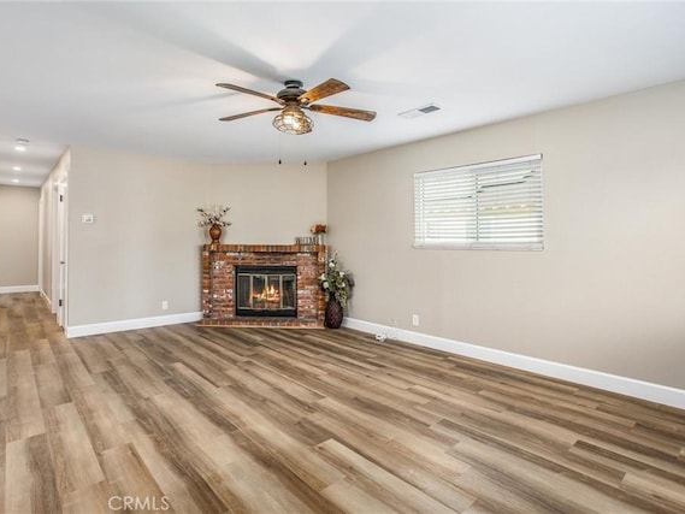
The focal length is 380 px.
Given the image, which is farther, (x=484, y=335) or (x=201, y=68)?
(x=484, y=335)

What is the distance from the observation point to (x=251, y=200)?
20.4ft

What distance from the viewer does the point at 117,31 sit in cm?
231

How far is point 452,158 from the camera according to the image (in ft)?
14.6

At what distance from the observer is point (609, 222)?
334cm

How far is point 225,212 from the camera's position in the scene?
20.3 feet

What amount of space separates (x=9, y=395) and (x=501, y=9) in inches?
178

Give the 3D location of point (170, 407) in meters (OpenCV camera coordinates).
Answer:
(-1.33, 1.16, 2.92)

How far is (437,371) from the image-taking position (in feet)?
12.6

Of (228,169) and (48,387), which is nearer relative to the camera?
(48,387)

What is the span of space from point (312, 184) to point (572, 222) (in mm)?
3788

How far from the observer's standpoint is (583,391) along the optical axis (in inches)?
131

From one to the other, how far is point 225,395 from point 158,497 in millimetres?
1291

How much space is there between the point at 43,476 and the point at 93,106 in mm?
3077

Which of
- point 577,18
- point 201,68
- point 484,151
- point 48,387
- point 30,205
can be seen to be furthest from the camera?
point 30,205

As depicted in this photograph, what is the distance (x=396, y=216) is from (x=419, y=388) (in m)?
2.44

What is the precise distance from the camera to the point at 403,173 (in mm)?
4998

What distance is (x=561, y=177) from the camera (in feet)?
11.9

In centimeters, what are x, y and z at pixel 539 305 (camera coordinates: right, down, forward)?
(195, 48, 379)

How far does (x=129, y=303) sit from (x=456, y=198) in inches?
187

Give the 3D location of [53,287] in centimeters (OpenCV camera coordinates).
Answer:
(-506, 53, 662)

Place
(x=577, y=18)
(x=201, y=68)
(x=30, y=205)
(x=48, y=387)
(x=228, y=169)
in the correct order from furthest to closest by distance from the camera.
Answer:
(x=30, y=205) > (x=228, y=169) > (x=48, y=387) > (x=201, y=68) > (x=577, y=18)

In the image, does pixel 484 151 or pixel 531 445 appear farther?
pixel 484 151
